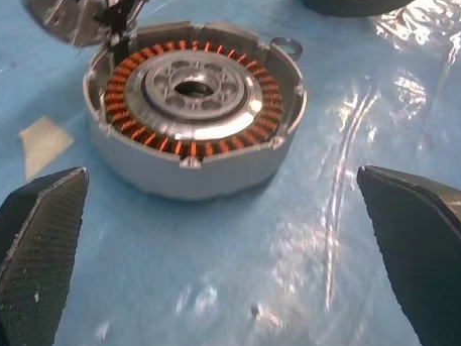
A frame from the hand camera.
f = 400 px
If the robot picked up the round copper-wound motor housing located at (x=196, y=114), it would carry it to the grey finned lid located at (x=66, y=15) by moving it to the left in the frame.
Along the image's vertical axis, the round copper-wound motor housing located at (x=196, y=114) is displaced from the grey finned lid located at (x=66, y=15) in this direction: down.
